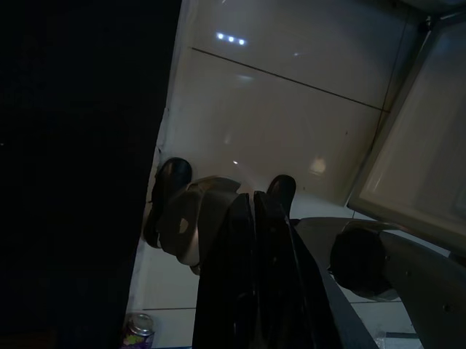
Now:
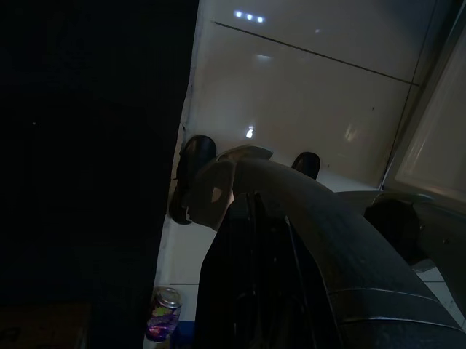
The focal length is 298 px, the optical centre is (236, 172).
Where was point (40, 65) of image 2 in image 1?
[10, 86]
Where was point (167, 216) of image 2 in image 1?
[142, 239]
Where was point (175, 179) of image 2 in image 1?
[150, 202]
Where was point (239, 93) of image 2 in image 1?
[216, 117]
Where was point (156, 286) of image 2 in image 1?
[128, 312]
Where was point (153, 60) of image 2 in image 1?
[129, 84]
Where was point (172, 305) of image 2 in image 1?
[145, 332]
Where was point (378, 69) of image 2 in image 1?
[350, 96]
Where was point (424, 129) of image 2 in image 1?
[394, 153]
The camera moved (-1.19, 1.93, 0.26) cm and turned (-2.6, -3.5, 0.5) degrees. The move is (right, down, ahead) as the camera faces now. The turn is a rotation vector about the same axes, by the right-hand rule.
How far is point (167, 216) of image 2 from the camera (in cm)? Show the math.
In image 1: (142, 239)
Lens distortion: small
Without the rotation = (142, 239) rotated by (2.6, 3.5, -0.5) degrees = (163, 225)
Disparity in y = 225 - 216 = 9 px, too small to triangulate
Depth by eye ~ 61.5 cm
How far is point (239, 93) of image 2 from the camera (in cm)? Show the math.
In image 1: (216, 117)
Lens distortion: small
Without the rotation = (216, 117) rotated by (2.6, 3.5, -0.5) degrees = (234, 103)
Disparity in y = 103 - 93 = 10 px
Pixels from centre = 103 - 172 = -69 px
Depth = (focal length * move down - pixels from centre * move ahead) / disparity = (298 * 1.93 - (-69) * 0.26) / 10 = (575.14 - (-17.94)) / 10 = 593.08 / 10 = 59.3 cm
